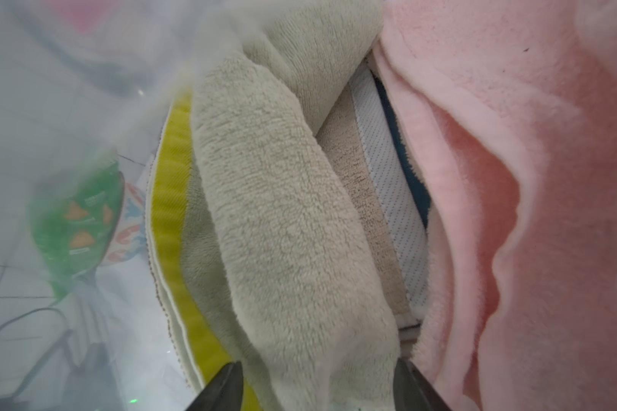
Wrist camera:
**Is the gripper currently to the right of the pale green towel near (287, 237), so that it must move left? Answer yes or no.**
Yes.

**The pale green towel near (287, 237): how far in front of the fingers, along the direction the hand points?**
Close to 25 millimeters.

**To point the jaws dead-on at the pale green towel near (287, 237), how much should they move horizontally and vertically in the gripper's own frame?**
It's 14 millimeters left and 40 millimeters up in the gripper's frame.

